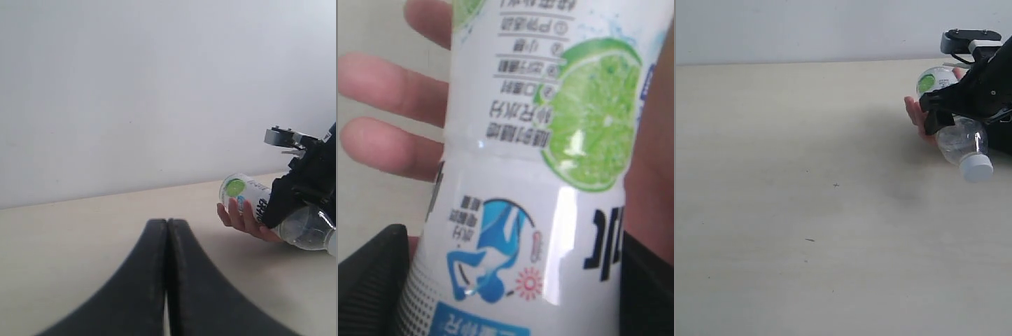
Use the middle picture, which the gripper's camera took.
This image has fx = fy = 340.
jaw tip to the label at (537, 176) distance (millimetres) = 52
